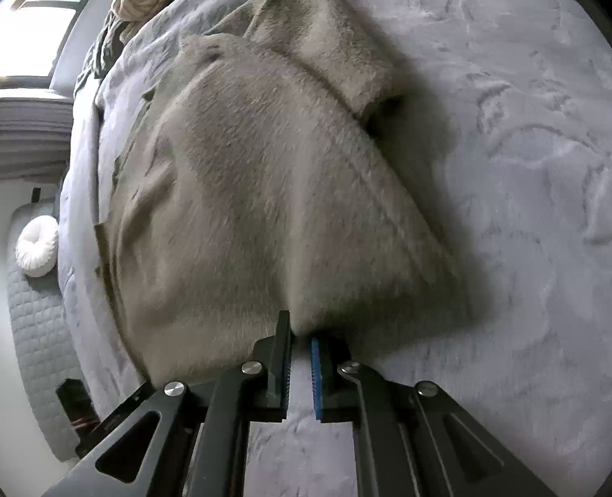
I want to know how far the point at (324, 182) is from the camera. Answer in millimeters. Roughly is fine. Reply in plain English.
Looks like 111 millimeters.
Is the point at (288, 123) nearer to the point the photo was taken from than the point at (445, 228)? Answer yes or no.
no
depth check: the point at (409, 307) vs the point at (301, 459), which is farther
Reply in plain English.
I think the point at (301, 459).
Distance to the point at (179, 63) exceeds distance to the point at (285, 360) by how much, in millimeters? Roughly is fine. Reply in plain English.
Just about 80 millimeters.
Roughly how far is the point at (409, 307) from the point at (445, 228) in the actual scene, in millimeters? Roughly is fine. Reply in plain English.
Just about 38 millimeters.
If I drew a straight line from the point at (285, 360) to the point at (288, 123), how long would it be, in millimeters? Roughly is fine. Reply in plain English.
Just about 114 millimeters.
